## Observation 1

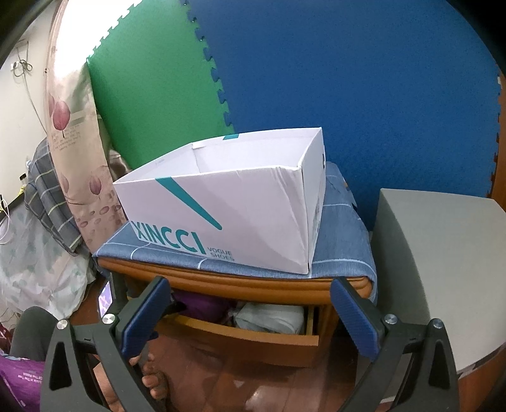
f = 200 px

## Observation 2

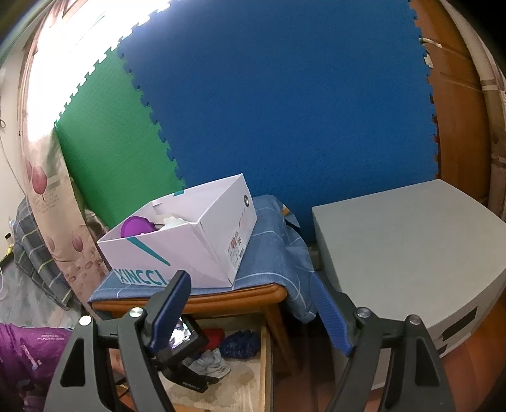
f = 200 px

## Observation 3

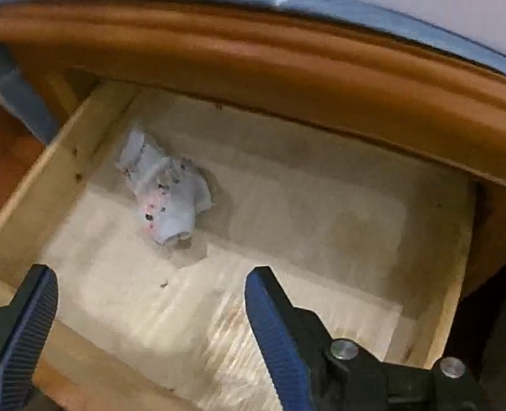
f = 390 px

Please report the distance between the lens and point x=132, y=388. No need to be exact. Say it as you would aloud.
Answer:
twenty-seven centimetres
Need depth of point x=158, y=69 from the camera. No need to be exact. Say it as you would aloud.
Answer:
eighteen centimetres
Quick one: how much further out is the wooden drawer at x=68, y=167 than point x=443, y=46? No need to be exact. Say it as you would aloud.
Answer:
twenty-three centimetres
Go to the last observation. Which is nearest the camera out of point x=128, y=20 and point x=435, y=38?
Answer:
point x=435, y=38
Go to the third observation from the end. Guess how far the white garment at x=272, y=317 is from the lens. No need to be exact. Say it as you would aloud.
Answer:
twenty-nine centimetres
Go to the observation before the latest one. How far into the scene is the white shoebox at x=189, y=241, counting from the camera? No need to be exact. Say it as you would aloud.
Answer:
twenty-six centimetres
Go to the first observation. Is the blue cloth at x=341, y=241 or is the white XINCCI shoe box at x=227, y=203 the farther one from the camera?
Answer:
the blue cloth
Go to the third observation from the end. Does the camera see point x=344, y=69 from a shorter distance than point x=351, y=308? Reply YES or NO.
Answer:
NO
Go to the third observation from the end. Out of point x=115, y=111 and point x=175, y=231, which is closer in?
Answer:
point x=175, y=231
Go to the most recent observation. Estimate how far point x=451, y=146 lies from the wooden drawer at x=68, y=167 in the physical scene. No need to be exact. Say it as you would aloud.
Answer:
thirty-four centimetres
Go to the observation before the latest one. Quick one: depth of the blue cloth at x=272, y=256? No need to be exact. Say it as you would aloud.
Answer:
thirty-three centimetres
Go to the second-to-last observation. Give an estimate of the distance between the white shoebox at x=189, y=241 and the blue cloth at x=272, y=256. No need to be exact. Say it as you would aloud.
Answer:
fourteen centimetres
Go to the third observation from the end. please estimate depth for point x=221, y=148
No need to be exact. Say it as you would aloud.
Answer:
forty-one centimetres
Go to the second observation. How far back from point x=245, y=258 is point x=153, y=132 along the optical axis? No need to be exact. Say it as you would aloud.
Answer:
twenty-four centimetres
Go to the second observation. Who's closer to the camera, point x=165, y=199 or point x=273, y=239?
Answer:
point x=273, y=239
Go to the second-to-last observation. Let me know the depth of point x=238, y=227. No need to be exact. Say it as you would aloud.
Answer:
thirty-six centimetres
